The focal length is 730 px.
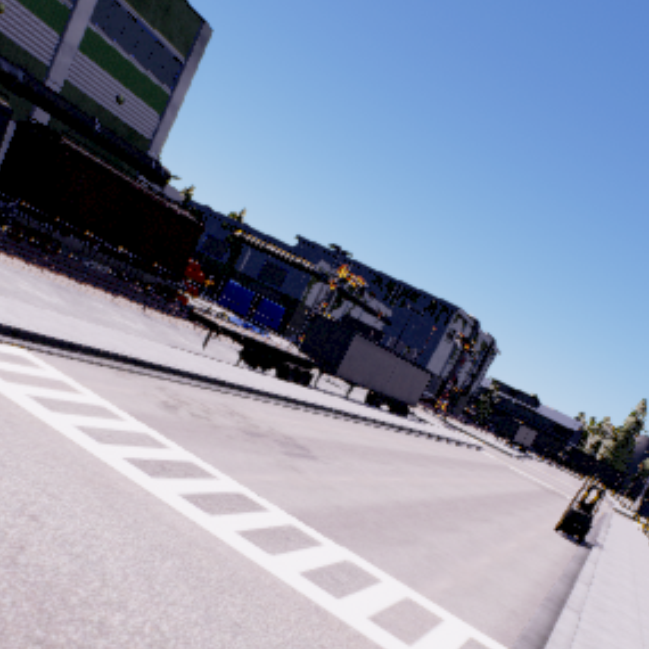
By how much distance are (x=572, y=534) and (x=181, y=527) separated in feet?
73.5

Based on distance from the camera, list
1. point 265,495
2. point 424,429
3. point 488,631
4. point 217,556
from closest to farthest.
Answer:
1. point 217,556
2. point 488,631
3. point 265,495
4. point 424,429

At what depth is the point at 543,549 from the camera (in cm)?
2125

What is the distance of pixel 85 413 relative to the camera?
38.5 ft

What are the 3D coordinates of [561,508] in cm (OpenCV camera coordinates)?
(1342, 1073, 4029)

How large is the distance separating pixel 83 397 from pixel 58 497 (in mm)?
5245

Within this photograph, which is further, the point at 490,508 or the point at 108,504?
the point at 490,508

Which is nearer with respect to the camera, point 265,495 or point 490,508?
point 265,495

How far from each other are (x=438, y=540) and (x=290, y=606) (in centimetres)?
814

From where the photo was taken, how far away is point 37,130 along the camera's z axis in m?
33.1

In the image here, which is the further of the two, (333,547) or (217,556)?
(333,547)

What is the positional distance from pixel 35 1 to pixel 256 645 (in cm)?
3530

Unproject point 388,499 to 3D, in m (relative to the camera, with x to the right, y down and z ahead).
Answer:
(1.53, 4.34, 17.11)

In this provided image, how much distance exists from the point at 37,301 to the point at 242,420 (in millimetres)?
8845

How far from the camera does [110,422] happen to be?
39.1 ft

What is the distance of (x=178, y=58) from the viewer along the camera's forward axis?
143ft

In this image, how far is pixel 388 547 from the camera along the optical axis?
12464mm

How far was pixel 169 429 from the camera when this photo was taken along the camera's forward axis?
531 inches

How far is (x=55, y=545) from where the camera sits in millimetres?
6514

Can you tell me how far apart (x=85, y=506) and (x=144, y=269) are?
3239 centimetres

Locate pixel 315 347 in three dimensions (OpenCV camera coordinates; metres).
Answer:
(-0.53, 1.64, 40.53)

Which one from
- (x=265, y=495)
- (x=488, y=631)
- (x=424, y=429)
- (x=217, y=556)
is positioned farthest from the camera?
(x=424, y=429)

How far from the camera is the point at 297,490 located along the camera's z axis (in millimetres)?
13475
